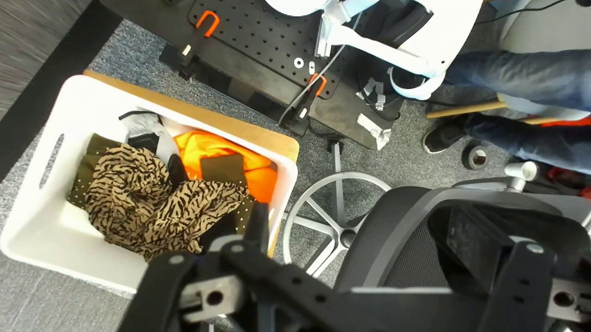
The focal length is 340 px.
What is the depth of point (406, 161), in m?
1.582
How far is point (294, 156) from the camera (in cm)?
74.4
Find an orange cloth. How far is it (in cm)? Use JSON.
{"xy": [202, 144], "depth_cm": 63.5}
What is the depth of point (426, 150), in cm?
158.5
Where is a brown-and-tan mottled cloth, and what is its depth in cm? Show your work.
Pixel: (150, 219)
Opposite edges: (91, 183), (207, 229)
Span in the image = √((207 − 91)² + (229 − 183)²) = 125 px
Physical span ≈ 22.0 cm
Distance from the camera = focal length × physical span / span in the image = 340 × 22.0 / 125 = 59.8 cm
